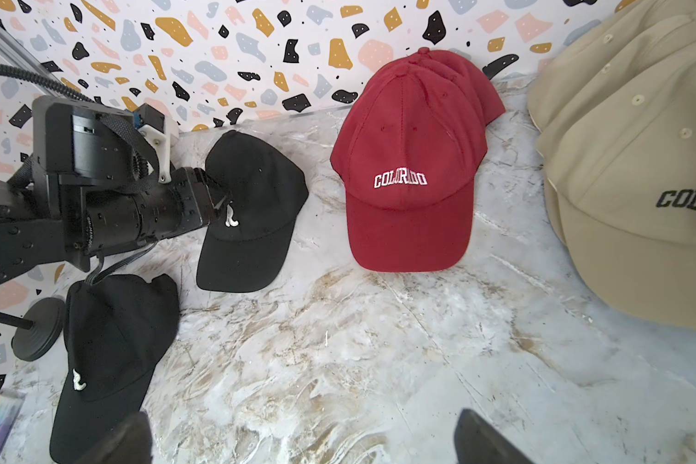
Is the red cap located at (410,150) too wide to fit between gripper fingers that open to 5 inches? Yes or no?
Yes.
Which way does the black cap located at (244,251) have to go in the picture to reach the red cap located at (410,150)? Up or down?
Up.
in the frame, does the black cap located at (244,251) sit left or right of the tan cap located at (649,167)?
Left.
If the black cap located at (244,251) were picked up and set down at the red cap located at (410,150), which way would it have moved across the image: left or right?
Right.
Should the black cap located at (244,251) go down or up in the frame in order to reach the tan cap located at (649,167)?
Up.
